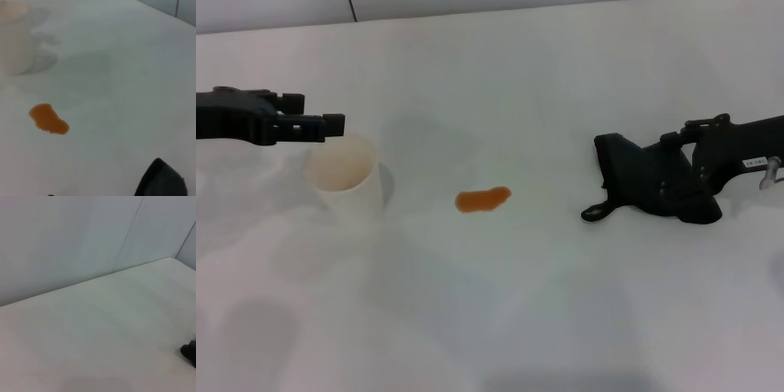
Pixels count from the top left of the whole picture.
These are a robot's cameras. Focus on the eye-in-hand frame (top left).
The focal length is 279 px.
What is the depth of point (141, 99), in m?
0.338
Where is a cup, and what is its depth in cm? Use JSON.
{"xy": [4, 35], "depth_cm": 34.5}
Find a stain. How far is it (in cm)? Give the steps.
Pixel: (48, 119)
Edge pixels: (39, 129), (56, 113)
Size in the image = sqrt((56 - 39)^2 + (129 - 113)^2) = 23 px
Actual size ≈ 2.7 cm
Distance = focal length * actual size / size in the image = 279 * 2.7 / 23 = 32.8 cm
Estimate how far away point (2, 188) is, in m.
0.247
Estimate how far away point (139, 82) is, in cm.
36.5
